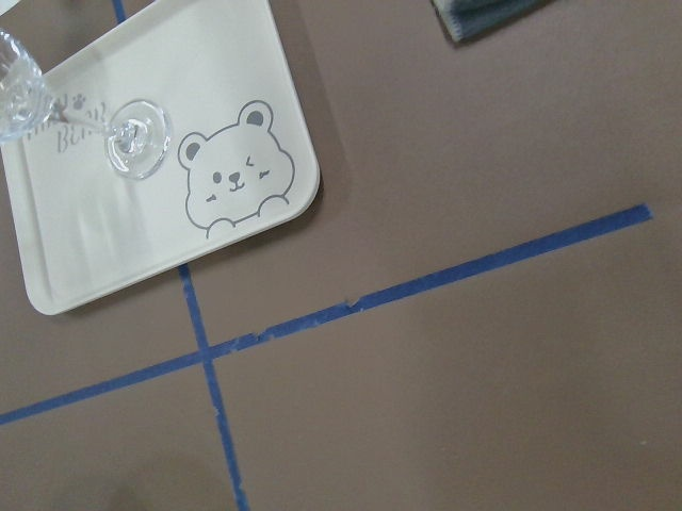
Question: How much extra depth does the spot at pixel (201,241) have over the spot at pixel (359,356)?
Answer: Roughly 5.4 centimeters

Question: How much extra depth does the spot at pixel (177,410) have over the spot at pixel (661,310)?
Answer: Roughly 12.1 centimeters

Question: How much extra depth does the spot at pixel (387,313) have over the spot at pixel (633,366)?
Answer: Roughly 5.6 centimeters

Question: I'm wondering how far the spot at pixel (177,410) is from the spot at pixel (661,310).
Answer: Roughly 34.9 centimeters

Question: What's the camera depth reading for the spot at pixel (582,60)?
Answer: Roughly 30.0 centimeters

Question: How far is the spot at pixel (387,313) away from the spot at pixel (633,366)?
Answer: Roughly 14.8 centimeters

